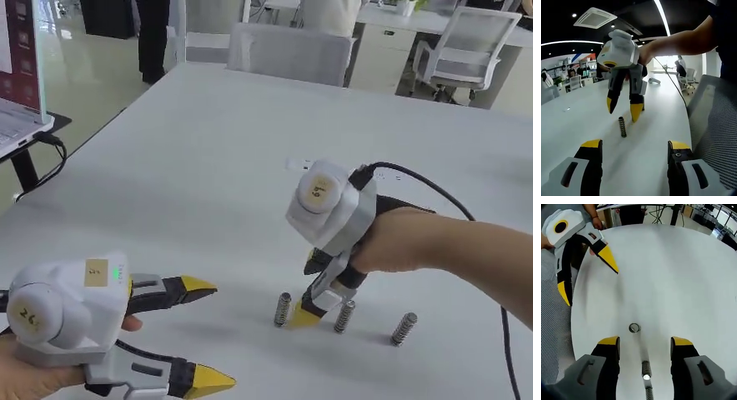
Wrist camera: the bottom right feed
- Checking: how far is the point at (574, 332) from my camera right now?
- ~16.9 centimeters
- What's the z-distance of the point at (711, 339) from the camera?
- ~15.0 centimeters
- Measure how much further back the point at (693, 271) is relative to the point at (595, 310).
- ~3.1 centimeters
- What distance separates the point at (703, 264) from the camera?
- ~23.0 centimeters
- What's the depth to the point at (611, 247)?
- ~26.0 centimeters
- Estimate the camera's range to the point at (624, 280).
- ~20.9 centimeters
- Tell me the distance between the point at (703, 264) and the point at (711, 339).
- ~25.3 centimeters
